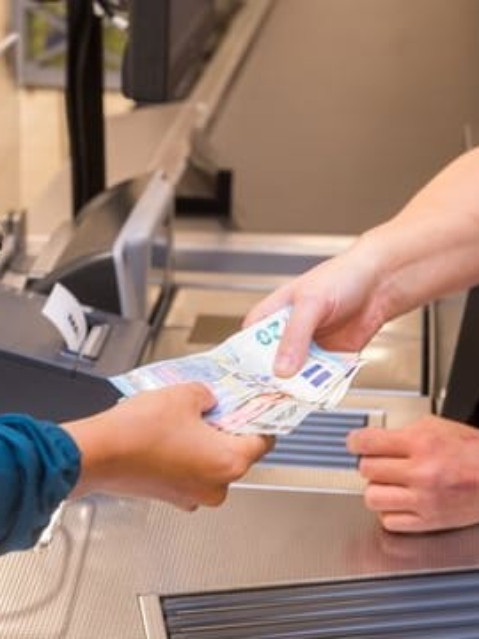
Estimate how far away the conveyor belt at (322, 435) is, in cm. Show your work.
Edges: (261, 463), (384, 415)
Actual size ≈ 16.3 cm
Apparent size = √((384 - 261)² + (463 - 415)²) = 132 px
Focal length ≈ 1370 px
Depth = focal length × actual size / apparent size = 1370 × 16.3 / 132 = 169.2 cm
